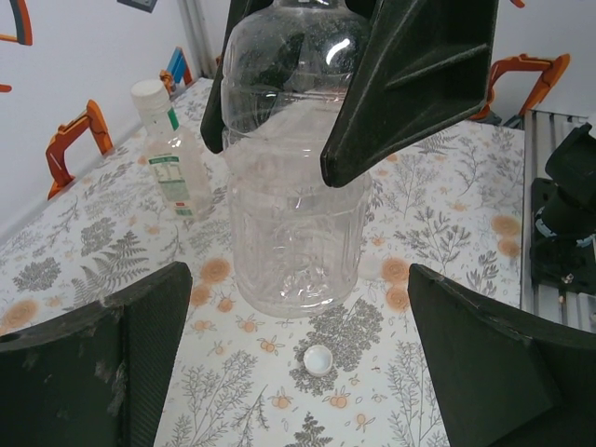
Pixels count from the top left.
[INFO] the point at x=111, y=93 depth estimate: 70.3cm.
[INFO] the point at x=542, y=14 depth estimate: 58.7cm.
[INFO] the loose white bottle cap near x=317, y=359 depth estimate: 39.9cm.
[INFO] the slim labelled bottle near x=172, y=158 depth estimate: 47.2cm.
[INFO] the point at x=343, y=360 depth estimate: 39.9cm.
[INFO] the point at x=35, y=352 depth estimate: 6.4cm.
